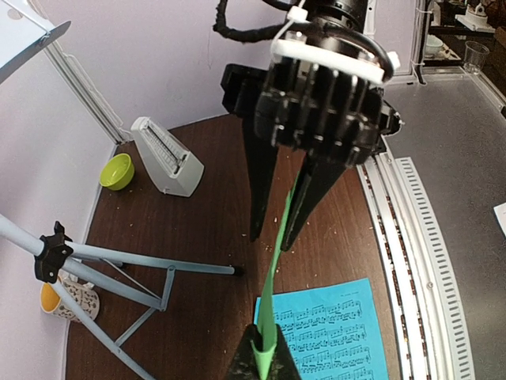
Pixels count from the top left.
which is deeper the tripod legs or the white metronome the white metronome
Which sits in front relative to the camera, the patterned mug or the lime bowl? the patterned mug
Grasp planning: width of the white metronome? 10.5 centimetres
